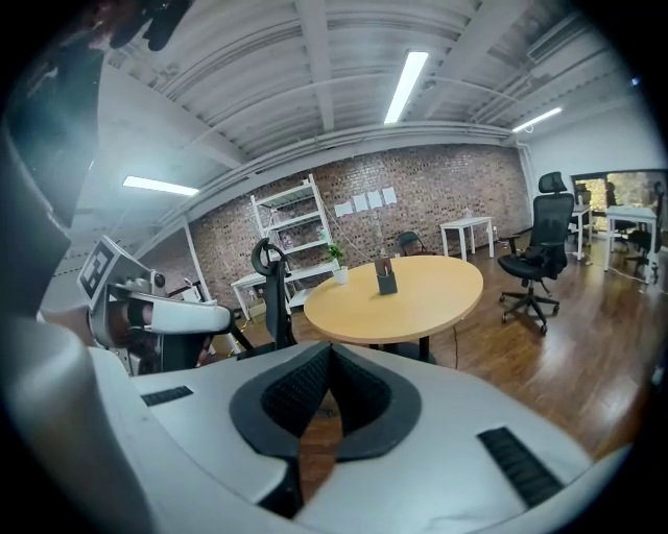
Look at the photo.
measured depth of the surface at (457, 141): 2.20m.
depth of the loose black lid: Not visible.
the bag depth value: Not in frame.
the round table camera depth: 0.54m.
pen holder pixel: (386, 278)
